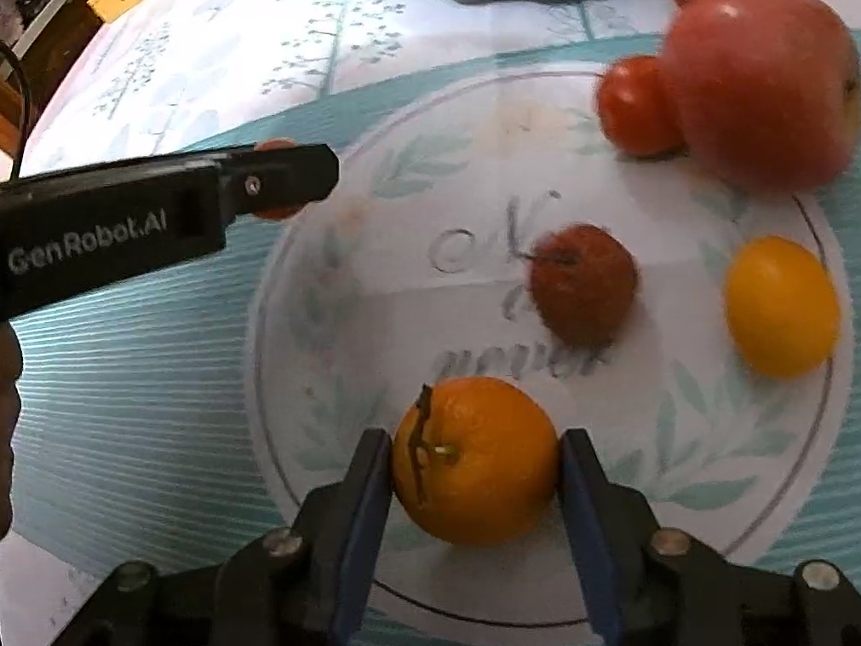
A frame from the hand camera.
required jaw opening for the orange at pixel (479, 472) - 3.6cm
